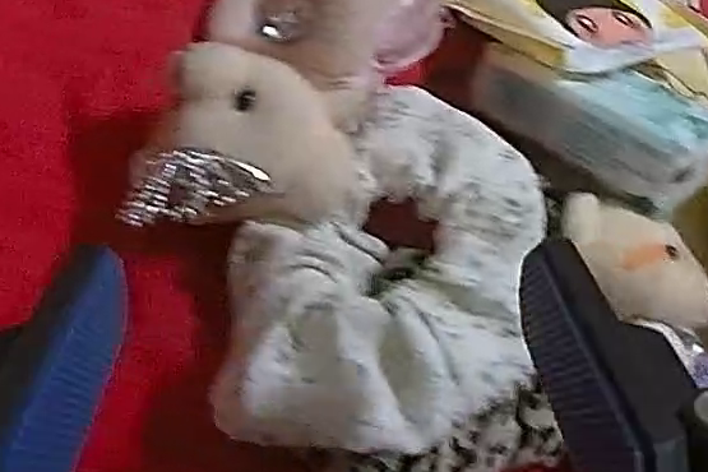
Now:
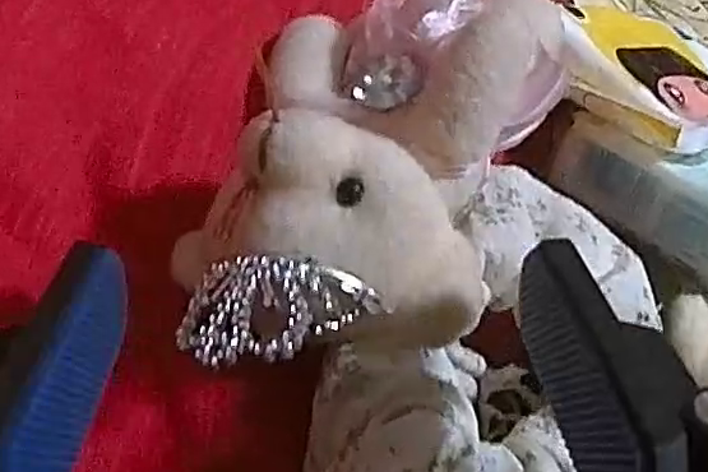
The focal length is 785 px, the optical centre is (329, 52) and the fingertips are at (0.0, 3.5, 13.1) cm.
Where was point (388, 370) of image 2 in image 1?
[281, 237]
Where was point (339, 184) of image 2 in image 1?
[238, 95]
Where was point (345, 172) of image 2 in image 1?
[242, 86]
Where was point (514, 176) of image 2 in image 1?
[409, 94]
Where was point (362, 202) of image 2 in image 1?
[256, 108]
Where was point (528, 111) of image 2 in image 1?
[407, 36]
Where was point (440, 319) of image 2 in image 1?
[322, 198]
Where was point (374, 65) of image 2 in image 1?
[280, 8]
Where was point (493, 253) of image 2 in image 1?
[380, 152]
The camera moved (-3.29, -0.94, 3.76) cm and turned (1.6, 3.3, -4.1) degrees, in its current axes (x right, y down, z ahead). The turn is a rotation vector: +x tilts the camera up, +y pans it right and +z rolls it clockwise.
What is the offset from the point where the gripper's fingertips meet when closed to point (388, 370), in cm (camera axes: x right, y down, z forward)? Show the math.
Match in image 1: (281, 237)
Lens distortion: large, but it mostly cancels out here
With the camera's turn undone = (281, 237) rotated by (-1.6, -3.3, 4.1) degrees = (221, 256)
Shift in x = 221 - 388 = -167 px
Pixels from centre = 221 - 329 = -108 px
Depth = (focal length * move right - pixels from centre * move ahead) / shift = (785 * (-3.29) - (-108) * 3.76) / (-167) = (-2582.65 - (-406.08)) / (-167) = -2176.57 / (-167) = 13.0 cm
Right of the camera: about 1.0 cm
Down from the camera: about 5.6 cm
From the fingertips = (right, down, depth) - fingertips = (1.0, 5.6, 13.0) - (0.0, 3.5, 13.1) = (1.0, 2.1, -0.1) cm
Between the fingers? no
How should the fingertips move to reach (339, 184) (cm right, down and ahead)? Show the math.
Match in image 1: (238, 95)
Lens distortion: small
With the camera's turn undone = (238, 95) rotated by (-1.6, -3.3, 4.1) degrees = (188, 109)
Shift in x = 188 - 339 = -151 px
Pixels from centre = 188 - 329 = -141 px
Depth = (focal length * move right - pixels from centre * move ahead) / shift = (785 * (-3.29) - (-141) * 3.76) / (-151) = (-2582.65 - (-530.16)) / (-151) = -2052.49 / (-151) = 13.6 cm
Right of the camera = (x - centre x) * depth / focal length = (339 - 329) * 13.6 / 785 = 0.2 cm
Down from the camera = (y - centre y) * depth / focal length = (184 - 52) * 13.6 / 785 = 2.3 cm
From the fingertips = (right, down, depth) - fingertips = (0.2, 2.3, 13.6) - (0.0, 3.5, 13.1) = (0.2, -1.2, 0.5) cm
Between the fingers? maybe
